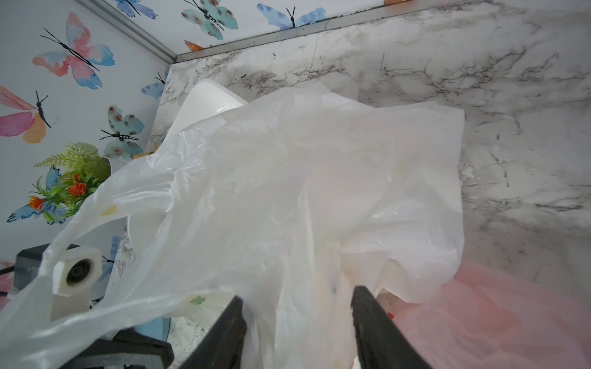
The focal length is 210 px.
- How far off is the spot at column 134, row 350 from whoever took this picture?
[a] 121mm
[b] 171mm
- b
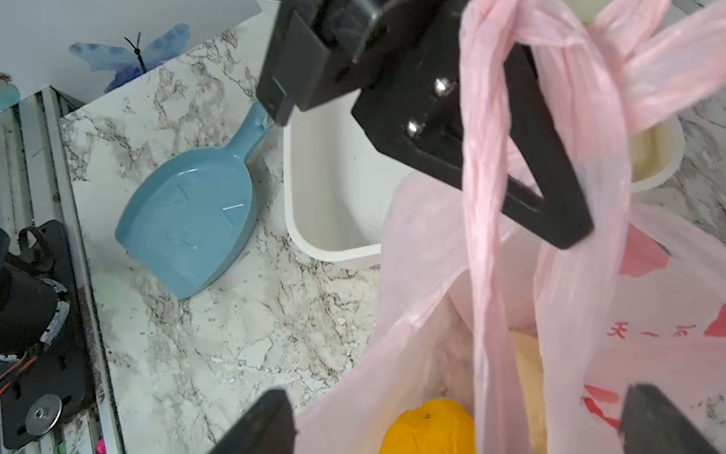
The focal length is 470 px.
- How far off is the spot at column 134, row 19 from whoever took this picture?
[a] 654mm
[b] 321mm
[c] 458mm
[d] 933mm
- a
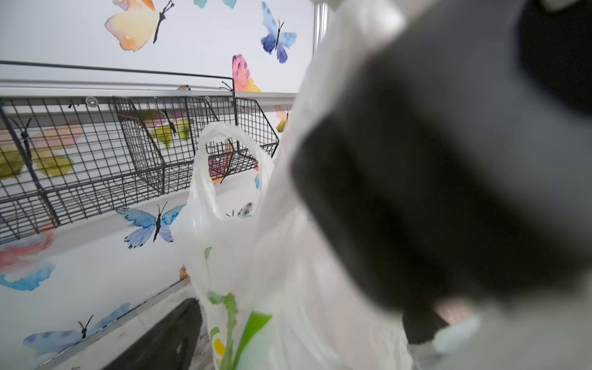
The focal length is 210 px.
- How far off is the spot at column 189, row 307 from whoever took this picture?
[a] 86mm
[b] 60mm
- a
